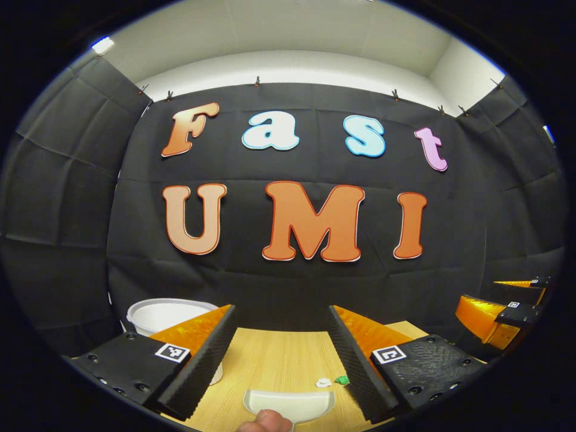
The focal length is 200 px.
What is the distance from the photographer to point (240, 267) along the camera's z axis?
0.646m

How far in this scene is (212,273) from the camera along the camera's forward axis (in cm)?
64.9

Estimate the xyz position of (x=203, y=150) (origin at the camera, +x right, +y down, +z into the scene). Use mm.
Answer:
(-356, -318, 713)

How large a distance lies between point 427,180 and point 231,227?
2.722ft

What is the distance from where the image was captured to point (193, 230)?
67.2 centimetres

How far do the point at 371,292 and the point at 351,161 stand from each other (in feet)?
1.849

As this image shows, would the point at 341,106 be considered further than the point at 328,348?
Yes

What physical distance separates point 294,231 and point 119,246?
0.878m

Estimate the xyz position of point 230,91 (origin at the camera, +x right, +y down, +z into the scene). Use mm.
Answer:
(-285, -723, 751)

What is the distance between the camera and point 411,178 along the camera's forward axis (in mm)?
657

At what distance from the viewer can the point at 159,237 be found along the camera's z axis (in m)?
0.678

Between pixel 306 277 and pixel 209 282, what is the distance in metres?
0.364

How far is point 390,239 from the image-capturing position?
63.2 centimetres

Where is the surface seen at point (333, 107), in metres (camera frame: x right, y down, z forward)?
(0.206, -0.550, 0.711)

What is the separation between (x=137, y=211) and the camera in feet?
2.282

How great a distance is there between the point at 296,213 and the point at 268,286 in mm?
309

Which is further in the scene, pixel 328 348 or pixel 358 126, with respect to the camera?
pixel 358 126

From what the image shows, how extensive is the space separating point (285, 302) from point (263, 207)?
396 millimetres

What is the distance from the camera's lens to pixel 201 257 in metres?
0.658

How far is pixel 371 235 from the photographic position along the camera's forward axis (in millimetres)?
635
